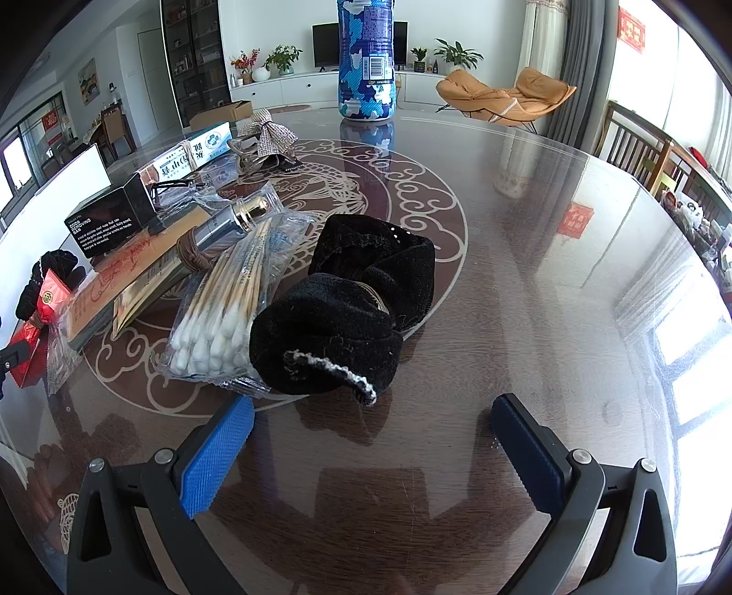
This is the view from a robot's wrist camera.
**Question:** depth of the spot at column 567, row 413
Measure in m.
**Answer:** The z-distance from the camera to the spot at column 567, row 413 is 0.109 meters.

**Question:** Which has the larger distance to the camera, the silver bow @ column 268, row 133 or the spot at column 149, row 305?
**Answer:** Between the silver bow @ column 268, row 133 and the spot at column 149, row 305, the greater distance from the camera belongs to the silver bow @ column 268, row 133.

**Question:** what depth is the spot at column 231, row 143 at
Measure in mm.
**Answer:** The spot at column 231, row 143 appears at a camera distance of 218 millimeters.

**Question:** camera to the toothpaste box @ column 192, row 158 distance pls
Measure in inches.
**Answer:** The depth of the toothpaste box @ column 192, row 158 is 10.3 inches.

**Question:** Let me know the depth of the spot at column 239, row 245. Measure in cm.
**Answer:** From where the picture was taken, the spot at column 239, row 245 is about 14.1 centimeters away.

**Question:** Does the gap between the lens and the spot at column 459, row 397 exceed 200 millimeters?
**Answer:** no

